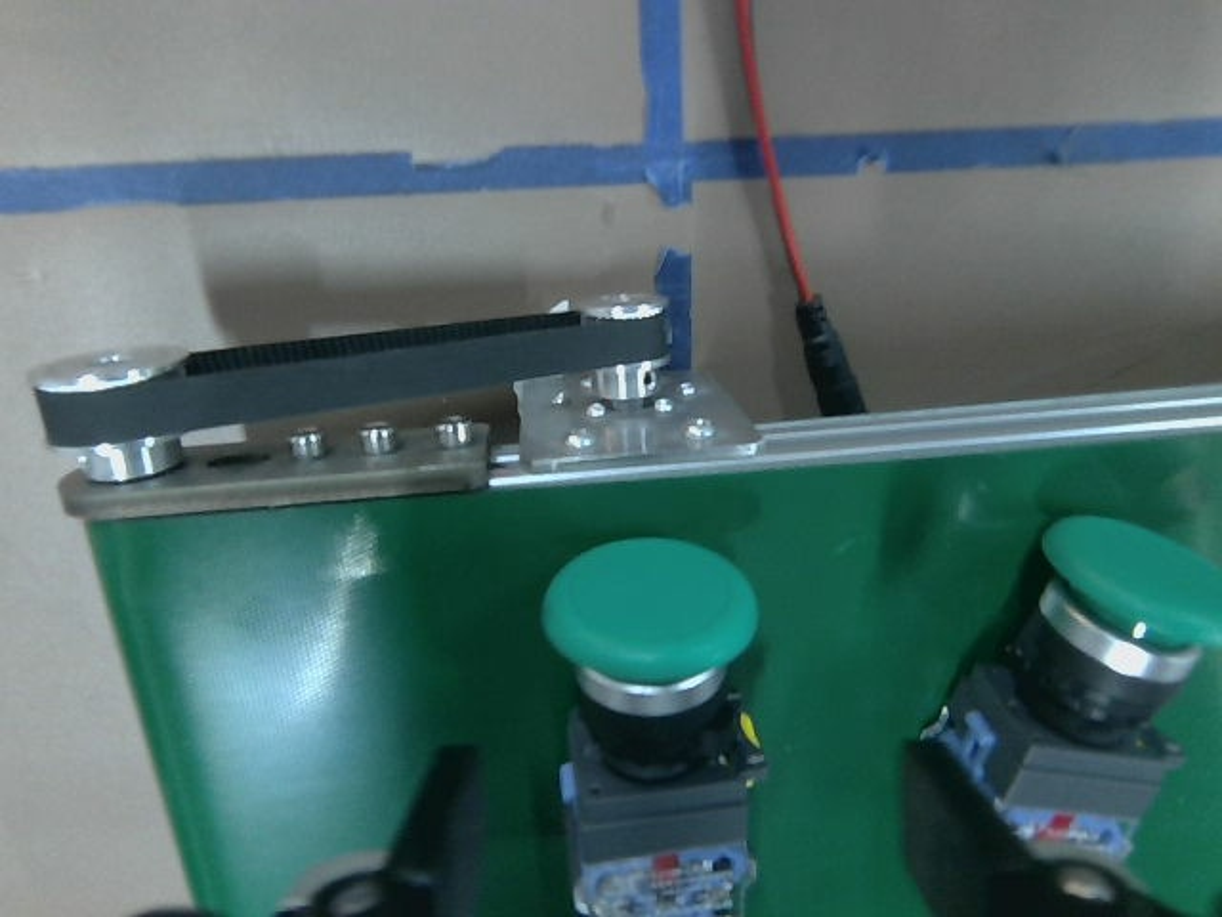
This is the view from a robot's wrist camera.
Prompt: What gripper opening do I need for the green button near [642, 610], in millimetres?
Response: 40 millimetres.

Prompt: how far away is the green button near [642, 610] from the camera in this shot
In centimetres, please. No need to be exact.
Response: 16 centimetres.

